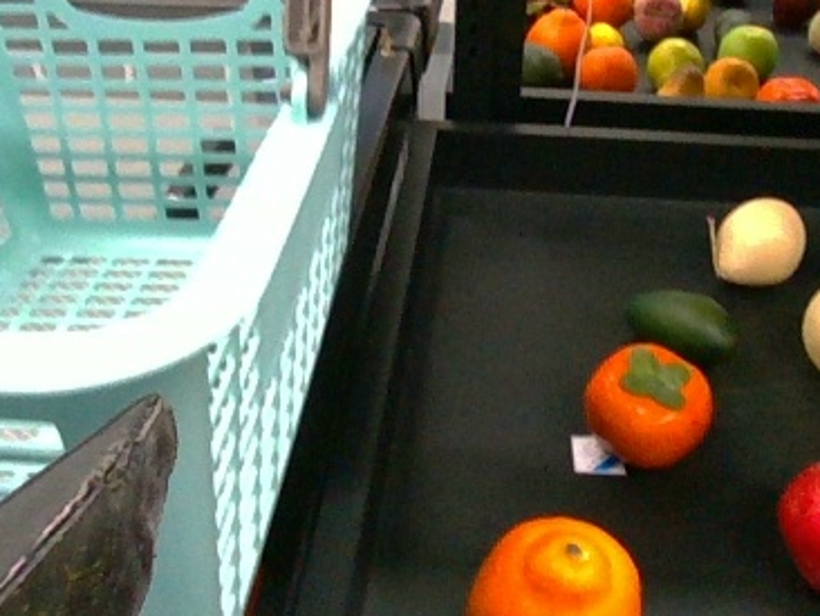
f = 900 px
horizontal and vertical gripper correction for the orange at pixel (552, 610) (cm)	right: 4.4, then down: 32.1
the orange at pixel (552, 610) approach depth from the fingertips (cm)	22.5
